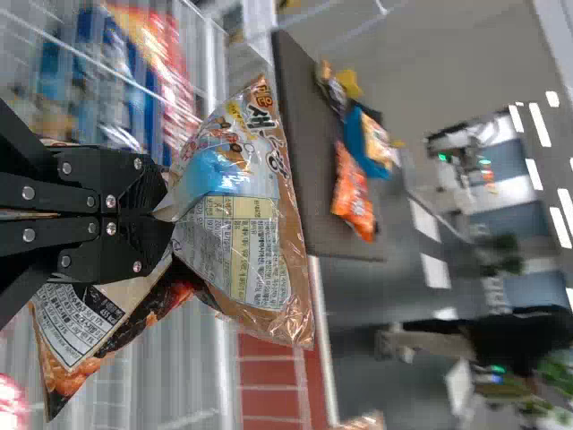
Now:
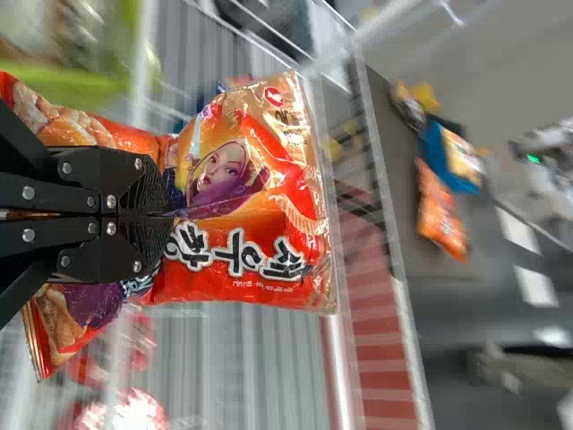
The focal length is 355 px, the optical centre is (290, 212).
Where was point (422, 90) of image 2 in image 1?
[346, 75]
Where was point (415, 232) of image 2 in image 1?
[330, 211]
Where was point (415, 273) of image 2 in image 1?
[328, 252]
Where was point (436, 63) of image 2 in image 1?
[361, 49]
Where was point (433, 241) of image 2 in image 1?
[345, 220]
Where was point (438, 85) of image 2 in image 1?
[362, 72]
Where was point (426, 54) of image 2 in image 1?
[353, 39]
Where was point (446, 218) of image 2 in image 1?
[358, 198]
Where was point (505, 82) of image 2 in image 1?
[421, 77]
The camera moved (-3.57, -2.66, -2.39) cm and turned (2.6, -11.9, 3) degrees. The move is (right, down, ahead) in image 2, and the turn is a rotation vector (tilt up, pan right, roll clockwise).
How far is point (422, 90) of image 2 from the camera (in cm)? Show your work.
Same point in image 1: (346, 75)
Lens distortion: small
Corrected for the turn = (346, 75) rotated by (-2.6, 11.9, -3) degrees = (416, 82)
Shift in y = 82 − 90 = -8 px, too small to triangulate
Estimated depth ≈ 152.8 cm
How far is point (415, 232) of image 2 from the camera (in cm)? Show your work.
Same point in image 1: (330, 211)
Lens distortion: small
Corrected for the turn = (330, 211) rotated by (-2.6, 11.9, -3) degrees = (408, 223)
Shift in y = 223 − 232 = -9 px, too small to triangulate
Estimated depth ≈ 108.3 cm
